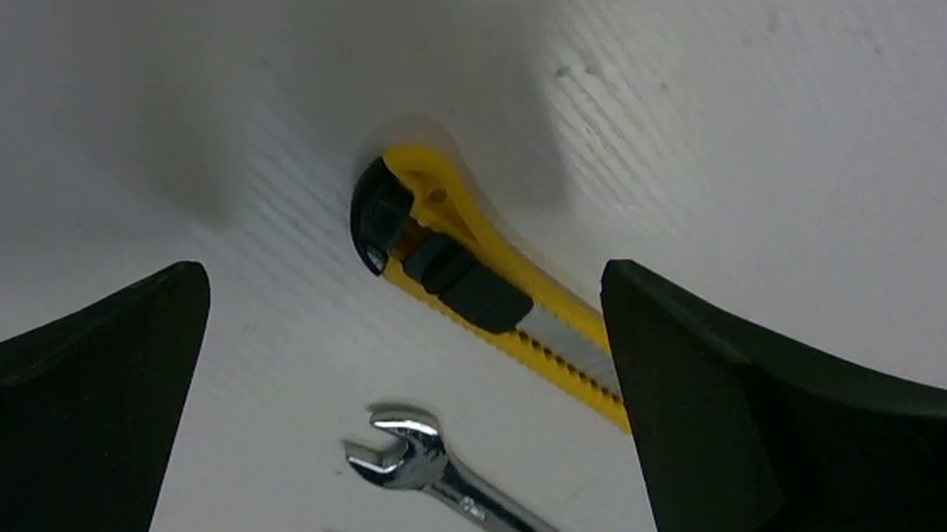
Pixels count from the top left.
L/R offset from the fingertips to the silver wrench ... Right: 0.1 inches
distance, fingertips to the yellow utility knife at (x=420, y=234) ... 0.5 inches
